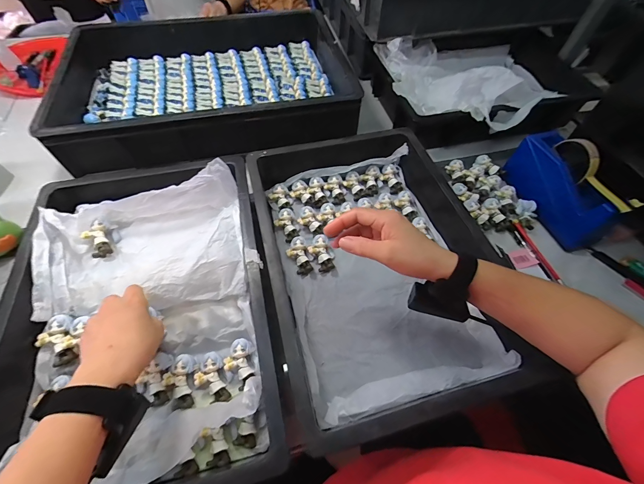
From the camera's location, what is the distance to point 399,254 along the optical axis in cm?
31.4

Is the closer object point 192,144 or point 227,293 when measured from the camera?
point 227,293

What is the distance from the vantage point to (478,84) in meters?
0.62

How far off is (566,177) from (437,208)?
0.672 ft

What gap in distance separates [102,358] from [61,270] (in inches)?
8.73

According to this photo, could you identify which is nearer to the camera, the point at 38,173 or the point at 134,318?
the point at 134,318

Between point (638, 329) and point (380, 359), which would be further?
point (380, 359)

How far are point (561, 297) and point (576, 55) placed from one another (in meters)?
0.82

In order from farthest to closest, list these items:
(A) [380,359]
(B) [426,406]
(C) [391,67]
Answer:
(C) [391,67] > (A) [380,359] > (B) [426,406]

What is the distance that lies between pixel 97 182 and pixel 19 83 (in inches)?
23.03

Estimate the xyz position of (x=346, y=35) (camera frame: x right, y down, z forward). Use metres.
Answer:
(0.072, -0.605, 0.863)

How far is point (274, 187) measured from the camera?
567 mm

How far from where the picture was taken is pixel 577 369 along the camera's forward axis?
297 millimetres

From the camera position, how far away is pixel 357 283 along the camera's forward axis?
482 mm

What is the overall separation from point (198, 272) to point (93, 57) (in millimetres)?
697

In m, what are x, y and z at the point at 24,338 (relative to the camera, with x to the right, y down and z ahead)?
(-0.373, 0.121, 0.368)

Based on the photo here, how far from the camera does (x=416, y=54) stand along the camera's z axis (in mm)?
742

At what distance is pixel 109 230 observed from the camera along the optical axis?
449 millimetres

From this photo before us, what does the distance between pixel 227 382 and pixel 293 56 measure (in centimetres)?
78.1

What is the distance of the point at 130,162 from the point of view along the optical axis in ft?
1.96

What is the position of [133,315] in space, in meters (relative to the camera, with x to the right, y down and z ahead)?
(-0.202, 0.079, 0.315)

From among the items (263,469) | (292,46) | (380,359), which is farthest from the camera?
(292,46)

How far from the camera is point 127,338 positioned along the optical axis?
0.962 feet
